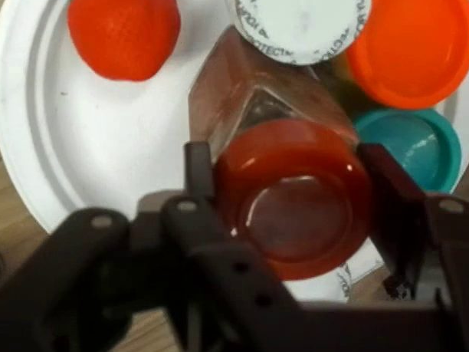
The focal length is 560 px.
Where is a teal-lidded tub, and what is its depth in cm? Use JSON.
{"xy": [408, 148], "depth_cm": 22.1}
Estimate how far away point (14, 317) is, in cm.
9.0
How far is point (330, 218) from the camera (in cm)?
14.4
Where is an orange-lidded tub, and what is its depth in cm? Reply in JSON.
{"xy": [413, 38], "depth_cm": 19.9}
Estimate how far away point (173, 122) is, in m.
0.27
